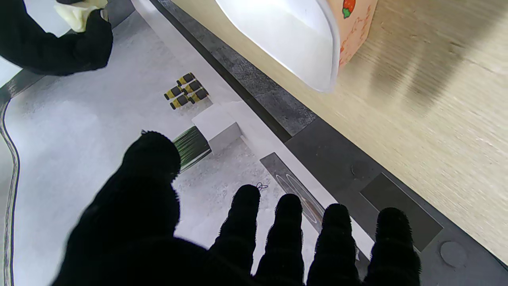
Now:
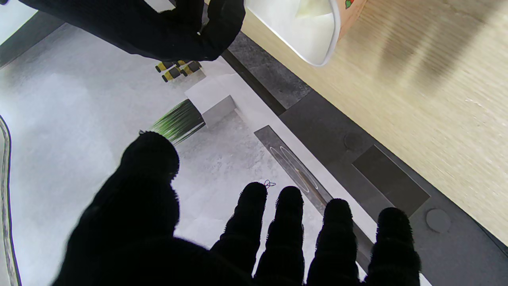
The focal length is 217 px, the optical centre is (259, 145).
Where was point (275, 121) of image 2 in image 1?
[281, 148]
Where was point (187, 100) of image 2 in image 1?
[194, 127]
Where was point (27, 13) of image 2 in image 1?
hidden
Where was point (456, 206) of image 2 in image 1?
[471, 238]
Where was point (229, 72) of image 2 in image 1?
[235, 99]
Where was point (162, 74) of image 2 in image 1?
[171, 102]
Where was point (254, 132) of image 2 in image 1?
[260, 160]
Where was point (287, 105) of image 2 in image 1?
[293, 131]
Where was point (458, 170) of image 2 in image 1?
[472, 203]
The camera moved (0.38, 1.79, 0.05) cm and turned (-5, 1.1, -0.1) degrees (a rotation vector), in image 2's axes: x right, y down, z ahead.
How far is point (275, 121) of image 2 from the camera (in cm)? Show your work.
In image 1: (281, 148)
Lens distortion: small
With the camera's turn undone = (281, 148) rotated by (5, -1.1, 0.1) degrees = (277, 129)
Parallax in y = 129 - 121 = 8 px, too small to triangulate
Depth by eye ≈ 47.0 cm
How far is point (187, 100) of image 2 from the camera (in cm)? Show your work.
In image 1: (194, 127)
Lens distortion: small
With the camera's turn undone = (194, 127) rotated by (5, -1.1, 0.1) degrees = (189, 107)
Parallax in y = 107 - 100 = 7 px, too small to triangulate
Depth by eye ≈ 50.9 cm
